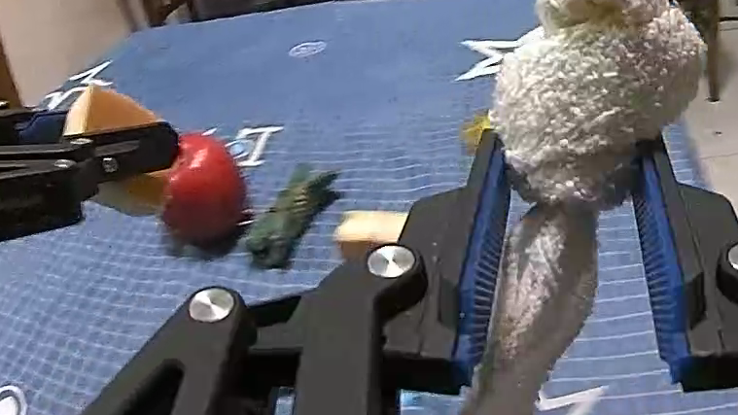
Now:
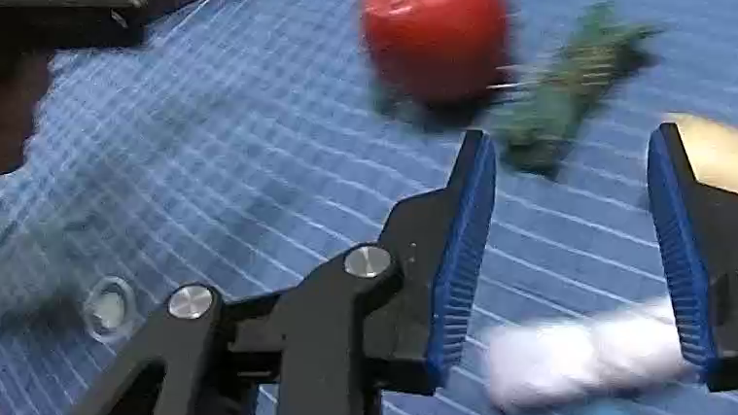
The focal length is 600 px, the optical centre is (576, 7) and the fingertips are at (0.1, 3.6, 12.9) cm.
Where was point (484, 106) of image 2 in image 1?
[236, 237]
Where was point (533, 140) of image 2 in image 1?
[267, 246]
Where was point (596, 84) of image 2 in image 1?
[300, 208]
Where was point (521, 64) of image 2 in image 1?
[257, 213]
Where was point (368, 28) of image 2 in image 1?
[156, 192]
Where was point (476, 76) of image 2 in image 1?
[230, 220]
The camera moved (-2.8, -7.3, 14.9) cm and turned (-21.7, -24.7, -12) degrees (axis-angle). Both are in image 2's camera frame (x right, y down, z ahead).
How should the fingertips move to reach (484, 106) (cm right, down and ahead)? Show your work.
Same point in image 1: (236, 237)
Lens distortion: too large to triangulate
Depth by eye ≈ 28.0 cm
Right of the camera = (x - centre x) · depth / focal length = (484 - 576) · 28.0 / 600 = -4.3 cm
Down from the camera = (y - centre y) · depth / focal length = (106 - 7) · 28.0 / 600 = 4.6 cm
From the fingertips = (right, down, depth) - fingertips = (-4.3, 4.6, 28.0) - (0.1, 3.6, 12.9) = (-4.4, 1.0, 15.1) cm
Between the fingers? no
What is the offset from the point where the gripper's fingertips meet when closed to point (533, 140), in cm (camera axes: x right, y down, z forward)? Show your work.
Same point in image 1: (267, 246)
Lens distortion: too large to triangulate
Depth by eye ≈ 24.3 cm
Right of the camera = (x - centre x) · depth / focal length = (533 - 576) · 24.3 / 600 = -1.7 cm
Down from the camera = (y - centre y) · depth / focal length = (140 - 7) · 24.3 / 600 = 5.4 cm
From the fingertips = (right, down, depth) - fingertips = (-1.7, 5.4, 24.3) - (0.1, 3.6, 12.9) = (-1.8, 1.8, 11.4) cm
Between the fingers? no
